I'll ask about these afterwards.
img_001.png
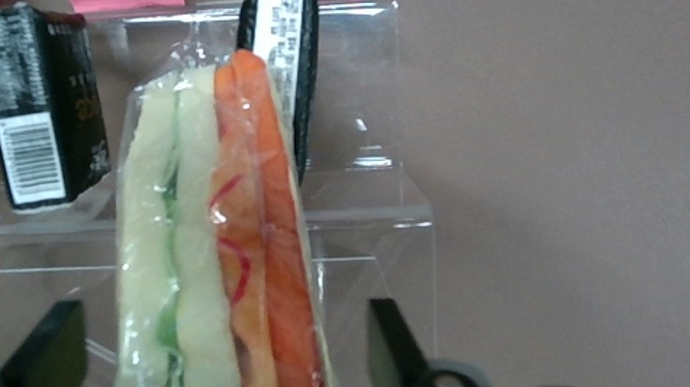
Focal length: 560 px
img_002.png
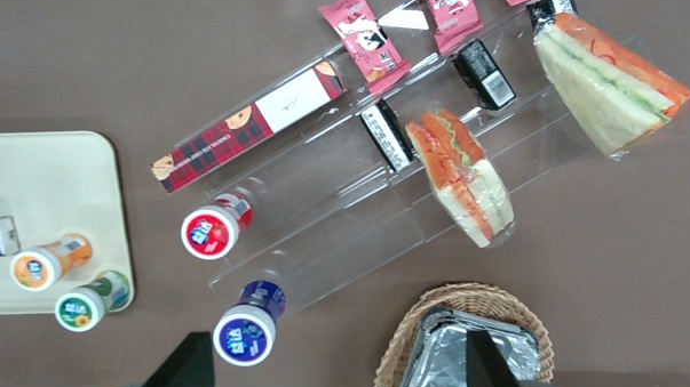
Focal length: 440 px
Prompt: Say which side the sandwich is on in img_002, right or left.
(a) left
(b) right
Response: b

